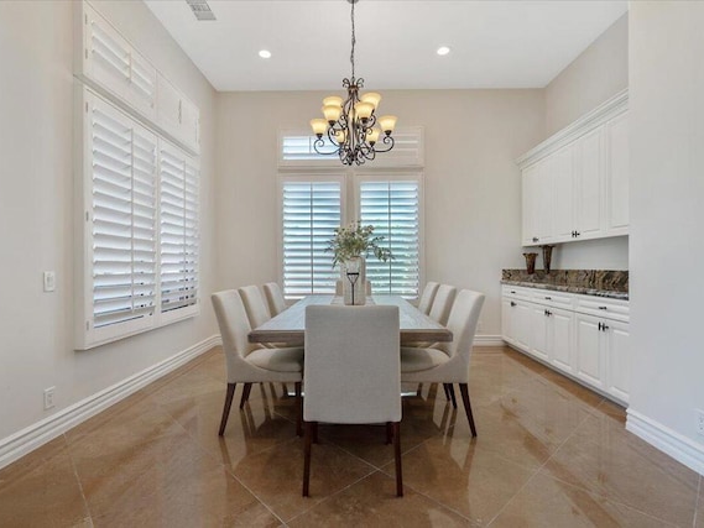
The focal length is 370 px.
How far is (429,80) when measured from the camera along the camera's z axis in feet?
16.1

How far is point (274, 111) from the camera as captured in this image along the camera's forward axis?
519 centimetres

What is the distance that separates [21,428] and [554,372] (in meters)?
4.52

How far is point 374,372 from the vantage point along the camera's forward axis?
6.04ft

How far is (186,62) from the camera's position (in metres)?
4.33

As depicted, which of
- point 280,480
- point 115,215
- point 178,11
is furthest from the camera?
point 178,11

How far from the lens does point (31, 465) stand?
82.9 inches

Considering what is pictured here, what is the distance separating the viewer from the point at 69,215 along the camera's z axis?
8.49 feet

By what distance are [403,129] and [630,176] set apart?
3.05 m

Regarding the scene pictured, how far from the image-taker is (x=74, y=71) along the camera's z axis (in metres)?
2.60

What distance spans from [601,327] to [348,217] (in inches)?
125

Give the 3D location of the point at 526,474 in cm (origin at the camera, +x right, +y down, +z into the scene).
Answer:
(97, 117, 205)

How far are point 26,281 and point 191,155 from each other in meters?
2.58

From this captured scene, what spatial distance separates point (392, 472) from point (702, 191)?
7.71ft

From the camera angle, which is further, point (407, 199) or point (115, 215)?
point (407, 199)

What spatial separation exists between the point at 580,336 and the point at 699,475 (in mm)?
1499

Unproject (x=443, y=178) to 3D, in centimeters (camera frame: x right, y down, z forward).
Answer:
(128, -120, 515)

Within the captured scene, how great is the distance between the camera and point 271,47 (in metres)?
4.15

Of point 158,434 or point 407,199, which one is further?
point 407,199

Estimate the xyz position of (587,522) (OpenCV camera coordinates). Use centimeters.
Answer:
(107, 117, 167)

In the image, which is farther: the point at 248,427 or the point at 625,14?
the point at 625,14

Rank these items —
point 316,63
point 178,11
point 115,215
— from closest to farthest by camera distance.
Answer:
point 115,215 → point 178,11 → point 316,63

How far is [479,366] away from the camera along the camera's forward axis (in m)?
4.16
